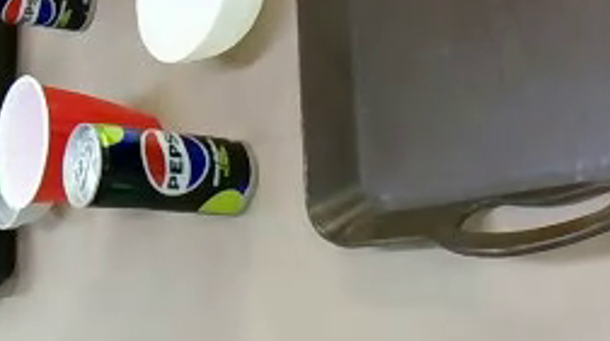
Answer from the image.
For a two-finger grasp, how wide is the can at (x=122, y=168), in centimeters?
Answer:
4.8 centimeters
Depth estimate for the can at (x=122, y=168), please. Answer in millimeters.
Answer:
510 millimeters
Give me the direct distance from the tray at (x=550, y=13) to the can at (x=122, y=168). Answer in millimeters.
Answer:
257 millimeters
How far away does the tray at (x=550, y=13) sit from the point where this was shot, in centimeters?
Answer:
37.5 centimeters
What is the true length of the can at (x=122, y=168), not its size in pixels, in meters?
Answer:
0.124 meters
